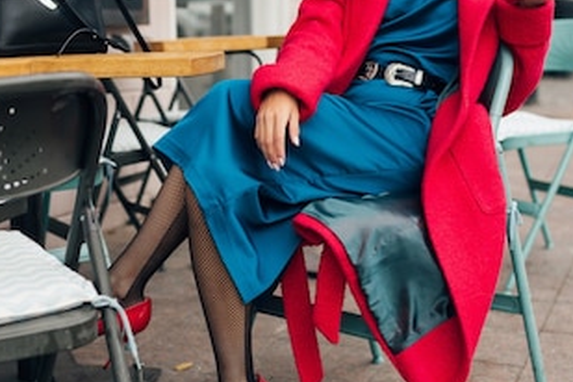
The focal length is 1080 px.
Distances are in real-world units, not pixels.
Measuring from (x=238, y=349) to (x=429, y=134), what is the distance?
2.20 feet

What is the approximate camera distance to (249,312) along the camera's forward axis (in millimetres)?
2415

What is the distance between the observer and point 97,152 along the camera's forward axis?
1748mm

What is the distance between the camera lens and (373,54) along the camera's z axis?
2.64 m

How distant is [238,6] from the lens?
23.2ft

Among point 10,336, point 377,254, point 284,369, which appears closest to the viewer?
point 10,336

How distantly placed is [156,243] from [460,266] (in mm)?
676

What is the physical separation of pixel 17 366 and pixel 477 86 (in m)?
1.48

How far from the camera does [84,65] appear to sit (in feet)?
8.16

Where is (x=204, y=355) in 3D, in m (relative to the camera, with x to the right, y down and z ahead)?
(-0.25, 0.50, 3.27)

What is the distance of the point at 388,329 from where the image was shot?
7.64ft

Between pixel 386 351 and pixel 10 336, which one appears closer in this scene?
pixel 10 336

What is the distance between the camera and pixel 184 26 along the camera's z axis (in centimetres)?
627

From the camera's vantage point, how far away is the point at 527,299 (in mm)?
2753

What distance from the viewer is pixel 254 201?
237 cm

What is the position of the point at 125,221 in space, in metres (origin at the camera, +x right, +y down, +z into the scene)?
(-0.77, 0.15, 5.12)

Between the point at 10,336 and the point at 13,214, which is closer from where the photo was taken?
the point at 10,336

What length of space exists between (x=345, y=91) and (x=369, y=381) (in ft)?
2.90

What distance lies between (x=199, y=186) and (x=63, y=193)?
2271mm

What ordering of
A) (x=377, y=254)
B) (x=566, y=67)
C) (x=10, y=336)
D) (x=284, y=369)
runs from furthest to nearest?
1. (x=566, y=67)
2. (x=284, y=369)
3. (x=377, y=254)
4. (x=10, y=336)

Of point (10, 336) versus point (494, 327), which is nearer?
point (10, 336)

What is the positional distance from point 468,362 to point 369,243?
33 cm

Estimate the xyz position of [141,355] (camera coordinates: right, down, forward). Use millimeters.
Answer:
(-444, 504, 3304)
